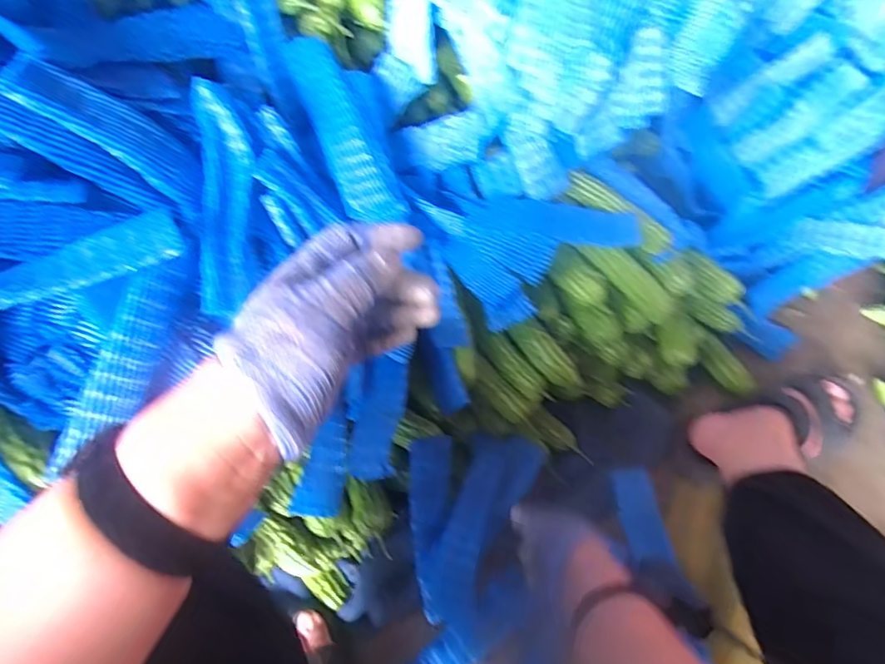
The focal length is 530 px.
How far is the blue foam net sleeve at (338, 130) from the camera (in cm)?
62.1
